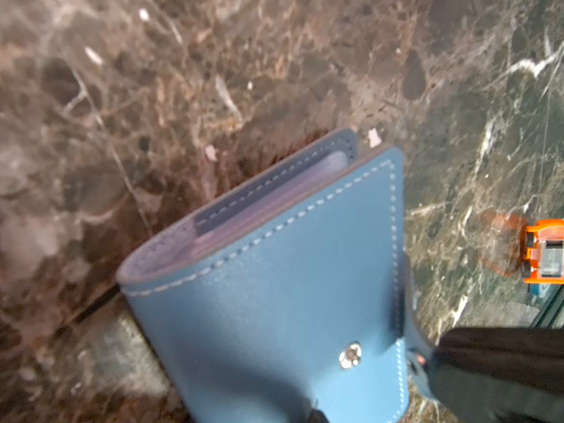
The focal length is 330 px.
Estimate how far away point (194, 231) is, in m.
0.08
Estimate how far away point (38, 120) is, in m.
0.06
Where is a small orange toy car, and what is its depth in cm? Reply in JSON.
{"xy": [554, 238], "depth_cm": 22.6}
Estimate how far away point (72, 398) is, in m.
0.07
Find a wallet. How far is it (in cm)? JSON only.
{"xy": [262, 291], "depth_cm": 7.4}
